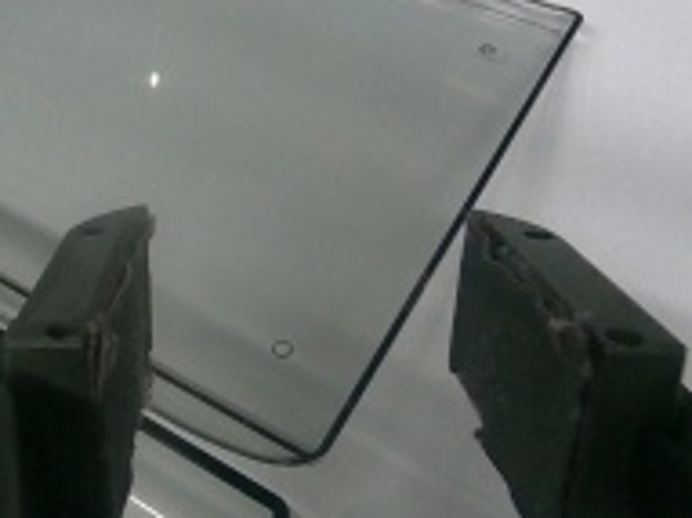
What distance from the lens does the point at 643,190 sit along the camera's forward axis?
171 millimetres

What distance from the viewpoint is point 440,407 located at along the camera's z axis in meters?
0.155

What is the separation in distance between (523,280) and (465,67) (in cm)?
10.4

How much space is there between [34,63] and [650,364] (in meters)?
0.171

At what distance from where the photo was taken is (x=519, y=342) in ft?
0.294

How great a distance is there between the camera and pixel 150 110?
18.6 cm

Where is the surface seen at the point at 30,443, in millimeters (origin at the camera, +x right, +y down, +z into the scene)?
(-30, 18, 71)

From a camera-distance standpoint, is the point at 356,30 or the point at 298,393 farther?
the point at 356,30

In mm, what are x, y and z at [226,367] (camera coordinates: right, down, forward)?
(-25, 22, 160)

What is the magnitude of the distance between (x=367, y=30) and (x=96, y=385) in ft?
0.454

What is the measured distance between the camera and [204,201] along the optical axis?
0.175 meters

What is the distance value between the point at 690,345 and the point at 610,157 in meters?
0.042

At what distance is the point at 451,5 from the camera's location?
0.627 feet

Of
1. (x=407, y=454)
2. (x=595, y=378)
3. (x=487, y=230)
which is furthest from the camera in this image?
(x=407, y=454)

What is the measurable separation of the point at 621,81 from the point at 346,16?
64 mm

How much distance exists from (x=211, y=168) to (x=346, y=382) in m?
0.058

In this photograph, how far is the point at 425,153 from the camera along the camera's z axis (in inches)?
6.95

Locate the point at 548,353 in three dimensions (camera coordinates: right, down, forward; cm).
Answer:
(2.0, 0.9, 8.2)

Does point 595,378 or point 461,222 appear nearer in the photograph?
point 595,378

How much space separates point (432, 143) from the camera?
0.177 meters

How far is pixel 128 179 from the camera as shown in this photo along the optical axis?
0.586ft

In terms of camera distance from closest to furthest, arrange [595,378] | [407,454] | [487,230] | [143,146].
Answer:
[595,378]
[487,230]
[407,454]
[143,146]

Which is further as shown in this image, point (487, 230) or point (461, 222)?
point (461, 222)
